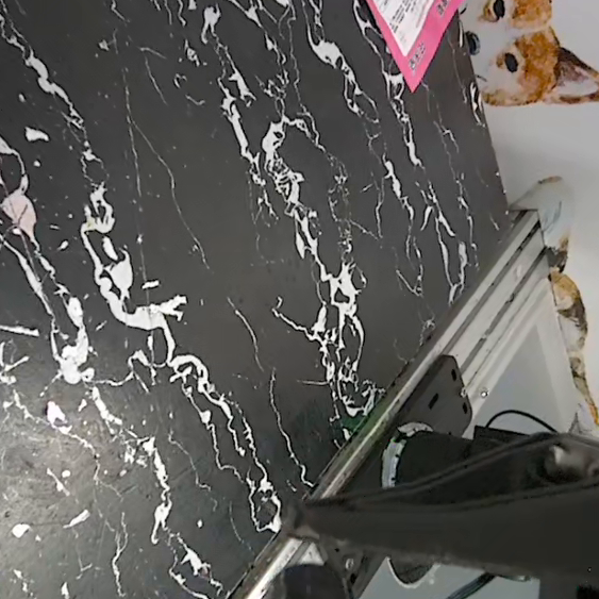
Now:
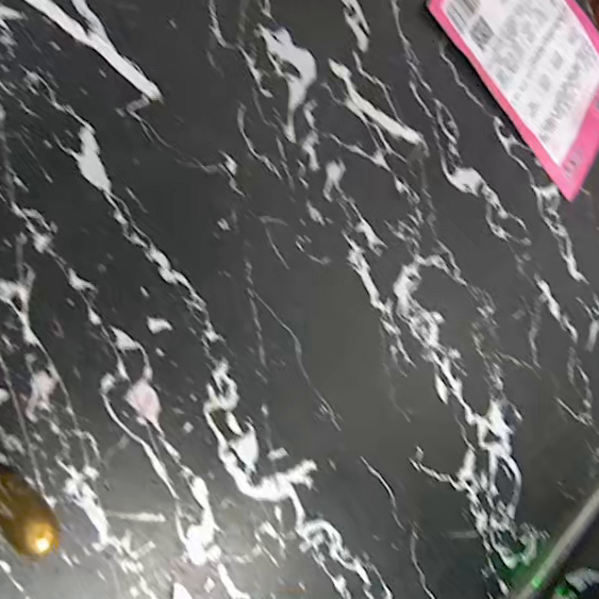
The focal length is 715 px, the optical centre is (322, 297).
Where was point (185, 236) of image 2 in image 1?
[65, 50]
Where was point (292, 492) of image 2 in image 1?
[163, 323]
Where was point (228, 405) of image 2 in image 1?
[104, 229]
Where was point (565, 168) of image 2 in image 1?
[410, 60]
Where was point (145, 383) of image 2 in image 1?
[21, 193]
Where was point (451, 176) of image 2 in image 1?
[315, 45]
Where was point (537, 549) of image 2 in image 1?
[375, 402]
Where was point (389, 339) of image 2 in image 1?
[256, 190]
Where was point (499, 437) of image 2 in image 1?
[347, 297]
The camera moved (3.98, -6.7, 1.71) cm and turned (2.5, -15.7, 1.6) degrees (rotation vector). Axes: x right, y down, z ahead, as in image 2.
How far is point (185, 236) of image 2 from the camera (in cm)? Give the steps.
In image 1: (65, 50)
Lens distortion: small, but non-square pixels can throw off triangulation
Depth by eye ≈ 35.9 cm
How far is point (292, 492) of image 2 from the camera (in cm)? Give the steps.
In image 1: (163, 323)
Lens distortion: small, but non-square pixels can throw off triangulation
Depth by eye ≈ 39.0 cm
